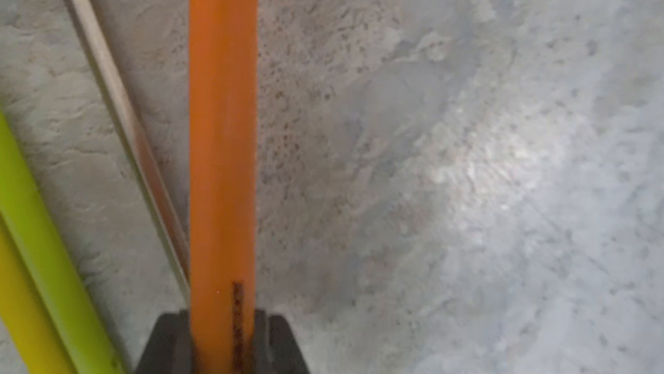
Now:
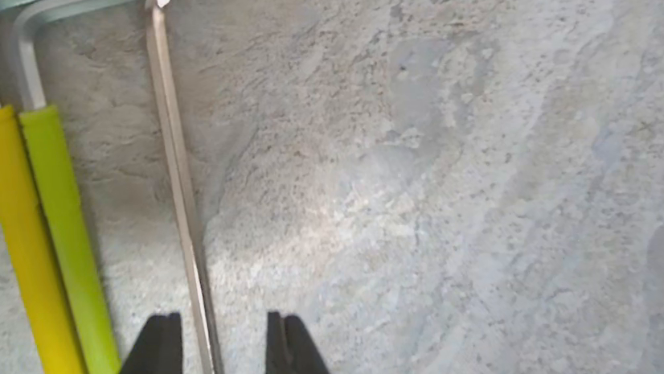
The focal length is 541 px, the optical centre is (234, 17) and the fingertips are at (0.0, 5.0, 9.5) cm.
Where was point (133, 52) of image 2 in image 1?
[58, 10]
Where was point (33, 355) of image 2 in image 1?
[23, 364]
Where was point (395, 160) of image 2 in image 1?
[415, 81]
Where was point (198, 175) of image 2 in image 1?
[163, 141]
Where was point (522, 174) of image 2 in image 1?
[622, 69]
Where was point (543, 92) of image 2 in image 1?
out of view
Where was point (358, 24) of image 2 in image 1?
out of view
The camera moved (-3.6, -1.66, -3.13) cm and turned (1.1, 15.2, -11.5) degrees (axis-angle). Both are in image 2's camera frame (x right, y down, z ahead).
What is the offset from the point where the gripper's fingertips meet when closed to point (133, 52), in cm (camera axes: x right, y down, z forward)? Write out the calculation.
In image 1: (58, 10)
Lens distortion: small
Without the rotation = (58, 10) rotated by (-1.1, -15.2, 11.5) degrees = (-114, -35)
Shift in x = -114 - 133 = -247 px
Pixels from centre = -114 - 234 = -348 px
Depth = (focal length * move right - pixels from centre * move ahead) / shift = (541 * (-3.6) - (-348) * (-3.13)) / (-247) = (-1947.6 - 1089.24) / (-247) = -3036.84 / (-247) = 12.3 cm
Right of the camera = (x - centre x) * depth / focal length = (133 - 234) * 12.3 / 541 = -2.3 cm
Down from the camera = (y - centre y) * depth / focal length = (52 - 17) * 12.3 / 541 = 0.8 cm
Offset = (right, down, depth) - fingertips = (-2.3, 0.8, 12.3) - (0.0, 5.0, 9.5) = (-2.3, -4.2, 2.8) cm
Would the fingertips close on that exact spot? no
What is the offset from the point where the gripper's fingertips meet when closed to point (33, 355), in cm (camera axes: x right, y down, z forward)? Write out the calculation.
In image 1: (23, 364)
Lens distortion: small
Without the rotation = (23, 364) rotated by (-1.1, -15.2, 11.5) degrees = (-256, 369)
Shift in x = -256 - 33 = -289 px
Pixels from centre = -256 - 234 = -490 px
Depth = (focal length * move right - pixels from centre * move ahead) / shift = (541 * (-3.6) - (-490) * (-3.13)) / (-289) = (-1947.6 - 1533.7) / (-289) = -3481.3 / (-289) = 12.0 cm
Right of the camera ~ -4.4 cm
Down from the camera ~ 7.0 cm
Offset = (right, down, depth) - fingertips = (-4.4, 7.0, 12.0) - (0.0, 5.0, 9.5) = (-4.4, 2.0, 2.5) cm
Would the fingertips close on that exact spot? no
